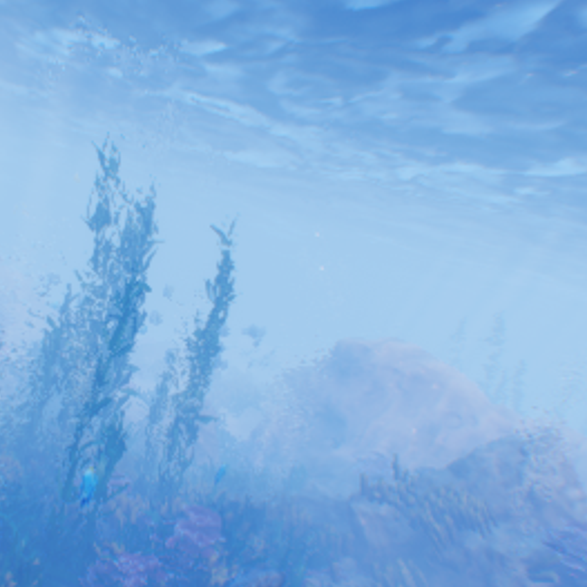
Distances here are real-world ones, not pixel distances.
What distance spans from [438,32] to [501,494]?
10334 mm

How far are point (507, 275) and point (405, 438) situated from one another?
1737 inches

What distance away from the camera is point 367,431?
1001 inches

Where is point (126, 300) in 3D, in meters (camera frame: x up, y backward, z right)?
(-0.13, -12.93, -3.14)

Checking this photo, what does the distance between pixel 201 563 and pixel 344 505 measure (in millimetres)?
5260

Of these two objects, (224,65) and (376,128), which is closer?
(224,65)

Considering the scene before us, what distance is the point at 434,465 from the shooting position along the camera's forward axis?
24289 millimetres

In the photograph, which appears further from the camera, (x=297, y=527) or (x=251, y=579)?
(x=297, y=527)

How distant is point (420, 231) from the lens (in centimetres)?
5106

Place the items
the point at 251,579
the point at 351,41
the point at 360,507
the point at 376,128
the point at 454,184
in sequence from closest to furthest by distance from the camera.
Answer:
the point at 251,579 → the point at 360,507 → the point at 351,41 → the point at 376,128 → the point at 454,184

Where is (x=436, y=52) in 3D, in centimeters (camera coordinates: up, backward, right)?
(572, -1870, 316)

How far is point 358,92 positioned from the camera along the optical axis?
2314 centimetres

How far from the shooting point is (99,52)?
2441cm

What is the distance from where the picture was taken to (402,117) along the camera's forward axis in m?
24.8

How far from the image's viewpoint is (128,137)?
132ft

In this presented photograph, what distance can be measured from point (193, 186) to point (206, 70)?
3237cm

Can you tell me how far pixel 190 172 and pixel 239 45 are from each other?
28495mm

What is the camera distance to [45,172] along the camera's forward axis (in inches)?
2946

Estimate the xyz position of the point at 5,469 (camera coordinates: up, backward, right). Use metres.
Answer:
(-4.03, -15.12, -6.56)

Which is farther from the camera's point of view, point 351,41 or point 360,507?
point 351,41

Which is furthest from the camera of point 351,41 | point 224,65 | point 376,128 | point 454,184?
point 454,184

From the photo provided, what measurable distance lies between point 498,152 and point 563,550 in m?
15.7

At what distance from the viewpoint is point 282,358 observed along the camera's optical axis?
182 feet
